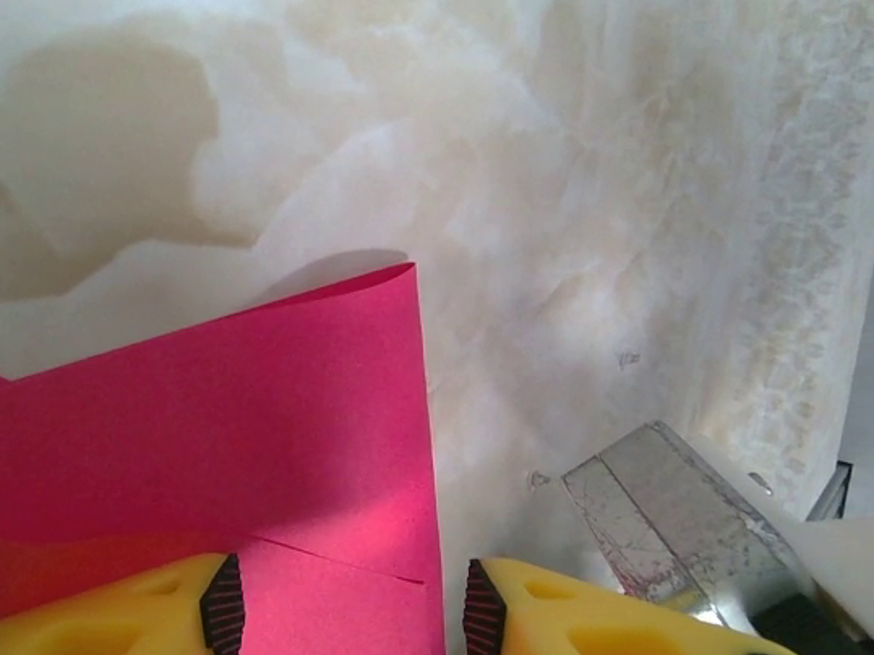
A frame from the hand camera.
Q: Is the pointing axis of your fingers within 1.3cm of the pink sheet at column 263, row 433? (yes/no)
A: No.
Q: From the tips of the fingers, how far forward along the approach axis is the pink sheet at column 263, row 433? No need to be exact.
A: 1cm.
